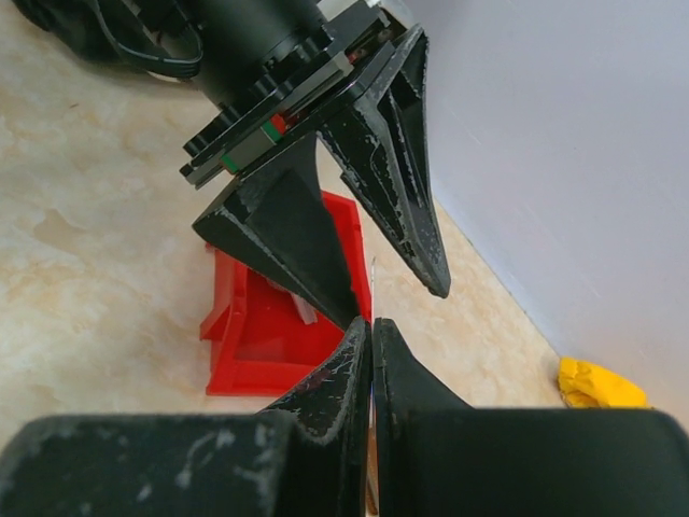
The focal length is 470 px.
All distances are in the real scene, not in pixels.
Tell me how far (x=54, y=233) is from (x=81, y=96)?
15.1cm

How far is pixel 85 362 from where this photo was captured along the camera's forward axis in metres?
0.333

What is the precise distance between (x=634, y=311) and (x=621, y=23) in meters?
0.358

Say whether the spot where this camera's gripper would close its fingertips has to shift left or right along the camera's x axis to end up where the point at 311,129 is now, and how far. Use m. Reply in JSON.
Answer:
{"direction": "left", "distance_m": 0.021}

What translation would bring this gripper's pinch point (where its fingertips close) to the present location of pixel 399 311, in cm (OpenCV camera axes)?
(5.3, 3.8, 37.3)

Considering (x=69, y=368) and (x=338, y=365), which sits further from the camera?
(x=69, y=368)

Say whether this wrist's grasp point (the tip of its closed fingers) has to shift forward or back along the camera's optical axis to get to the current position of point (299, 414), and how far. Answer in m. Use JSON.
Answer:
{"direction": "back", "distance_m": 0.073}

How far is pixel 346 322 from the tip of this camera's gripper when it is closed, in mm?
53

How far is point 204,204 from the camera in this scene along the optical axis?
0.455 m

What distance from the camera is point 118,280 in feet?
1.228

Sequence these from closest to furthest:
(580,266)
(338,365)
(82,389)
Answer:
(338,365) < (82,389) < (580,266)

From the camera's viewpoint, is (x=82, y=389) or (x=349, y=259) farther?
(x=349, y=259)

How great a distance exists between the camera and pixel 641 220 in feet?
1.785

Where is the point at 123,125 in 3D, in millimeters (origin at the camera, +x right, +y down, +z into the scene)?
(-205, -124, 453)

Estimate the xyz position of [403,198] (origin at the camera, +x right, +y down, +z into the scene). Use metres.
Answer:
(0.020, -0.021, 0.159)

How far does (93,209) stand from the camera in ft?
1.290

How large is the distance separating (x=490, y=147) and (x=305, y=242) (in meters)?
0.511

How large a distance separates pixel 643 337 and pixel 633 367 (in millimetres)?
53

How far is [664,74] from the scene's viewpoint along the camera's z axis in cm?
47.6

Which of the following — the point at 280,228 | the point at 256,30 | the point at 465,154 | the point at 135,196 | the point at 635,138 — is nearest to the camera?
the point at 256,30

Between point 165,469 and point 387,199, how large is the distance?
13.3 cm

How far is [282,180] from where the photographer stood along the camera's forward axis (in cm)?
20.6

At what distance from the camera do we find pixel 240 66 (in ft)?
0.551

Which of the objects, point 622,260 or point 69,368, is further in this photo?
point 622,260

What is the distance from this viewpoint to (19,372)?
0.312 metres

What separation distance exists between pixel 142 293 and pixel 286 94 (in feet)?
0.907

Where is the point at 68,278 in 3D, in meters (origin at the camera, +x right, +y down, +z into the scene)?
(-0.200, 0.015, 0.356)
